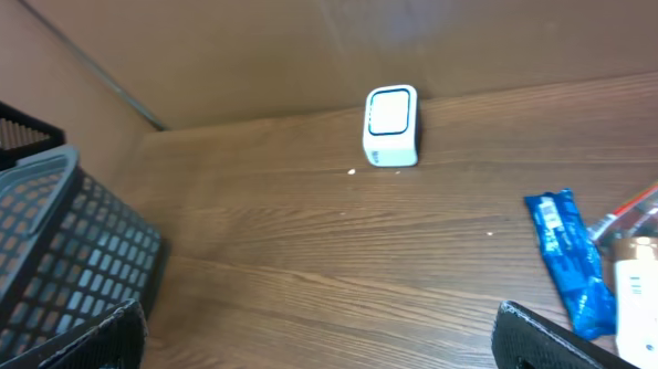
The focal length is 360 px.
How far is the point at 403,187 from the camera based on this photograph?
624 millimetres

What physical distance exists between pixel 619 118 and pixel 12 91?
3.987ft

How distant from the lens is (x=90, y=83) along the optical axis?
96.3 centimetres

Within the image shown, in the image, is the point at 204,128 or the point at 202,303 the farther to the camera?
the point at 204,128

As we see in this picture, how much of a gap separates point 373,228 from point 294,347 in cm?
22.5

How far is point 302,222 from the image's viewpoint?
2.197 ft

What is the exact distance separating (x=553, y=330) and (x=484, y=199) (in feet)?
1.69

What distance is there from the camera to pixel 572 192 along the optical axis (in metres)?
0.50

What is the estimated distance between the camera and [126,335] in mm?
84

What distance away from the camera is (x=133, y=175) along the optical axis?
1.01 meters

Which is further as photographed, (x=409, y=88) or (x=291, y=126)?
(x=291, y=126)

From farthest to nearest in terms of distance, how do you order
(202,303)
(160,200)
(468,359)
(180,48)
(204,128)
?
1. (204,128)
2. (160,200)
3. (180,48)
4. (202,303)
5. (468,359)

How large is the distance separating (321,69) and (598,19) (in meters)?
0.45

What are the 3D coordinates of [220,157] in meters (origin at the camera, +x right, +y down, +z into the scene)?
(-0.271, -0.068, 0.887)

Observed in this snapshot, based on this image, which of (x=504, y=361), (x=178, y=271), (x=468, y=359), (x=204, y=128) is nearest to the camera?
(x=504, y=361)

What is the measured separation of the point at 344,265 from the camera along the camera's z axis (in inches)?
23.05

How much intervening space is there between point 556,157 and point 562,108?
3.82 inches

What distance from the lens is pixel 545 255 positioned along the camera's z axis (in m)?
0.46

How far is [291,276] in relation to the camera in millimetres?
615

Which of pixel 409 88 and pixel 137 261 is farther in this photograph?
pixel 137 261

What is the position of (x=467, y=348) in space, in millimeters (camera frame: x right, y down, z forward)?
(174, 208, 454)

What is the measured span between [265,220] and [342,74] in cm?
32.9

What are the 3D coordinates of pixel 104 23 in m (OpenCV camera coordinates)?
(-0.500, -0.359, 0.779)
